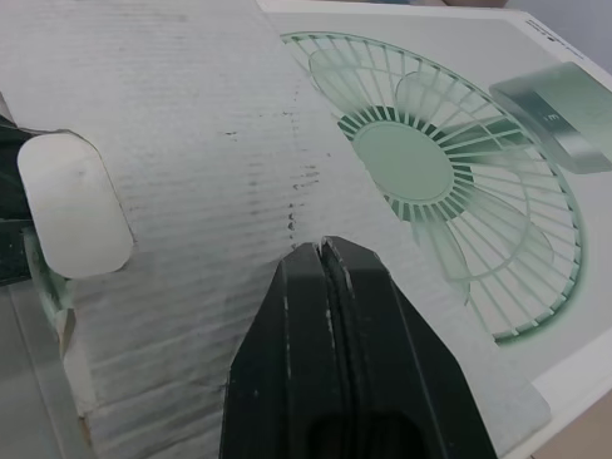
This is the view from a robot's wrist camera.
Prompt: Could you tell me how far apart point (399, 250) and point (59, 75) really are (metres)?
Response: Around 0.088 metres, point to point.

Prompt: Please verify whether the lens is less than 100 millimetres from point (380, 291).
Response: Yes.

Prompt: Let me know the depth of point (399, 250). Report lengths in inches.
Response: 4.6 inches.

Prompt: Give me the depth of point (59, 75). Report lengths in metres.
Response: Depth: 0.107 metres.

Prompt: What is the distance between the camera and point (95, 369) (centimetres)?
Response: Roughly 7.9 centimetres.

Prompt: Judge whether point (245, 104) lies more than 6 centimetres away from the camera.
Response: Yes.

